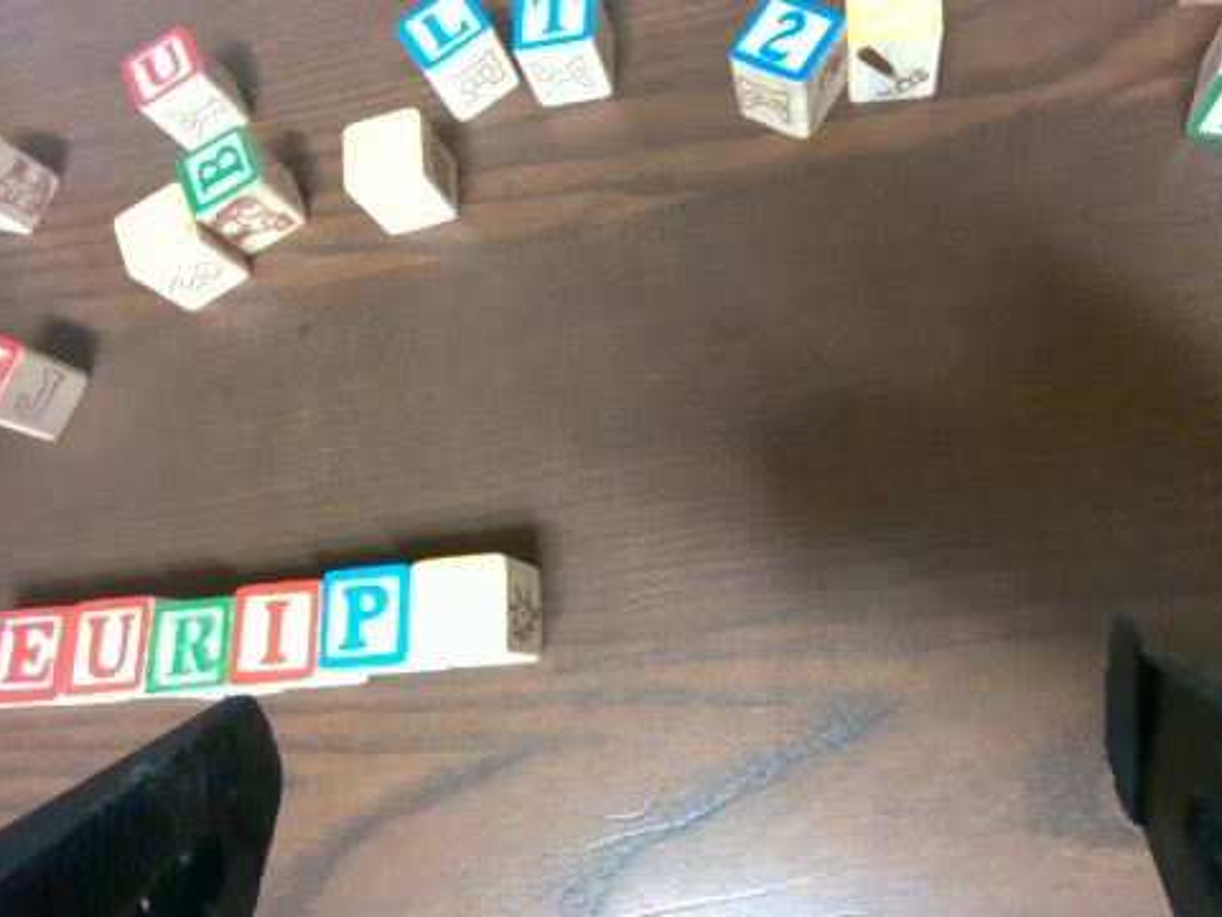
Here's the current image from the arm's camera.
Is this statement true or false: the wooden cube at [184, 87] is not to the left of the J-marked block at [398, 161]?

false

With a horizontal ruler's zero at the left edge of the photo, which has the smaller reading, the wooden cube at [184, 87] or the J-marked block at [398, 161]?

the wooden cube

